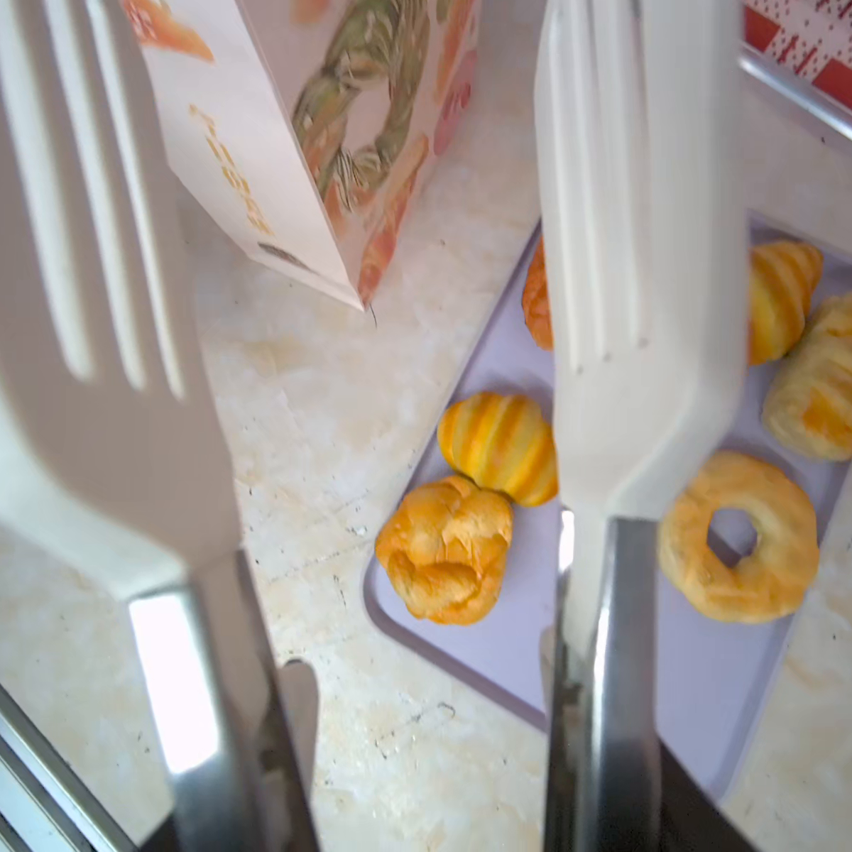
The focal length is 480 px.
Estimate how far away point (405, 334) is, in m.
0.372
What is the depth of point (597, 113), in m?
0.060
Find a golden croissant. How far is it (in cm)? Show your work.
Pixel: (787, 264)
Opposite edges: (785, 354), (786, 242)
Size in pixels = sqrt((786 - 785)^2 + (354 - 242)^2) = 112 px
Real size: about 7.4 cm
Distance from the camera = focal length * real size / size in pixels = 480 * 7.4 / 112 = 31.7 cm
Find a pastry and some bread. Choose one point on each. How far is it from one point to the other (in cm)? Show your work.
Pastry: at (749, 593), depth: about 30.3 cm
Bread: at (441, 548), depth: about 30.0 cm
Gap in the image plane: about 19.7 cm
Depth gap = 30.3 - 30.0 = 0.3 cm
Total distance = sqrt(gap in the image plane^2 + depth gap^2) = sqrt(19.7^2 + 0.3^2) = 19.7 cm
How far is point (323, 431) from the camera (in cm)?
36.2
